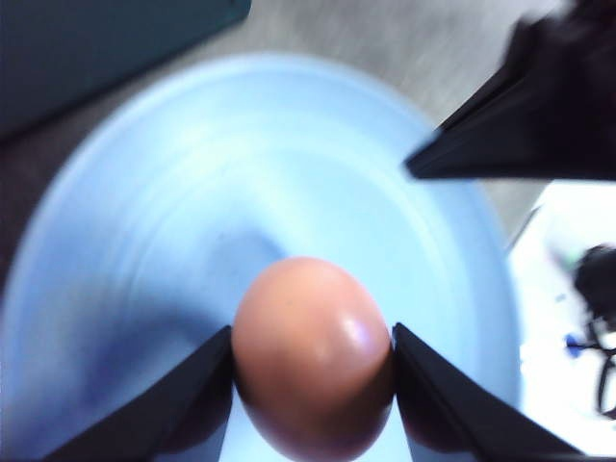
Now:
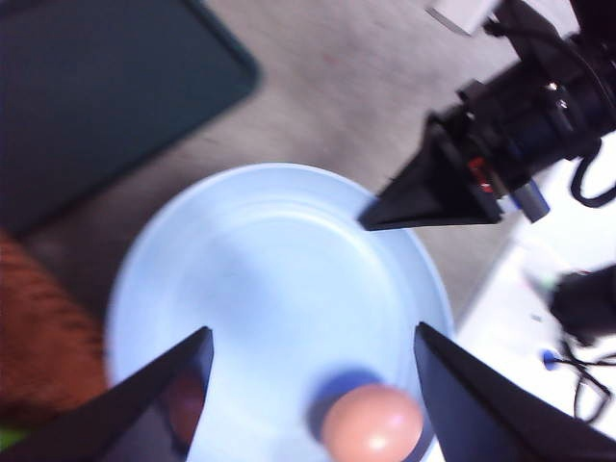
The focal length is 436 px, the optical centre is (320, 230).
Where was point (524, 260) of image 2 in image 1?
[547, 232]
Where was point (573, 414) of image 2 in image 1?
[597, 405]
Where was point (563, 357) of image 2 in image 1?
[588, 342]
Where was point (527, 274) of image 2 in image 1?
[551, 248]
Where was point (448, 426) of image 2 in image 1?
on the gripper
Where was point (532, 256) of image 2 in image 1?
[557, 228]
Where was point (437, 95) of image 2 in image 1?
[455, 39]
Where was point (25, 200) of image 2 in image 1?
out of view
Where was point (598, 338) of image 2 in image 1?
out of view
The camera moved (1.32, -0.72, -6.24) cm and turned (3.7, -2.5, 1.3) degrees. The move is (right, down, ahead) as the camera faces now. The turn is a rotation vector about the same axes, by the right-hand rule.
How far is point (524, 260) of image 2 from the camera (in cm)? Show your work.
In image 1: (547, 232)
Lens distortion: small
Without the rotation = (547, 232) rotated by (-3.7, 2.5, -1.3) degrees = (573, 255)
Shift in x = 573 - 524 = 49 px
Pixels from centre = 573 - 320 = 253 px
Depth = (focal length · move right - pixels from centre · move ahead) / shift = (436 · 1.32 - 253 · (-6.24)) / 49 = (575.52 - (-1578.72)) / 49 = 2154.24 / 49 = 44.0 cm
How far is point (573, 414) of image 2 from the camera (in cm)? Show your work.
In image 1: (597, 405)
Lens distortion: small
Without the rotation = (597, 405) rotated by (-3.7, 2.5, -1.3) degrees = (638, 438)
Shift in x = 638 - 573 = 65 px
Pixels from centre = 638 - 320 = 318 px
Depth = (focal length · move right - pixels from centre · move ahead) / shift = (436 · 1.32 - 318 · (-6.24)) / 65 = (575.52 - (-1984.32)) / 65 = 2559.84 / 65 = 39.4 cm
